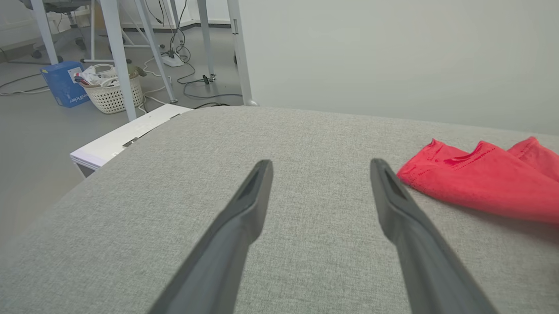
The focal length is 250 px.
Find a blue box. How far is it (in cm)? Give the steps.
Pixel: (64, 83)
Edge pixels: (60, 62), (72, 107)
Size in pixels = sqrt((72 - 60)^2 + (107 - 62)^2) = 47 px
Actual size ≈ 22.1 cm
Distance from the camera = focal length * actual size / size in pixels = 250 * 22.1 / 47 = 117.6 cm
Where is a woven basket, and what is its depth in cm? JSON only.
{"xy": [111, 90], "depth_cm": 111.0}
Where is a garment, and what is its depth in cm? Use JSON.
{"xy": [514, 189], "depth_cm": 22.4}
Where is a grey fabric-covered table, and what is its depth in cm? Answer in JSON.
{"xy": [311, 128], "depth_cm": 35.7}
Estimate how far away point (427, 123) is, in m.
0.38
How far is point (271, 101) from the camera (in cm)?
69.9
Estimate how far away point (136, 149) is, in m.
0.34
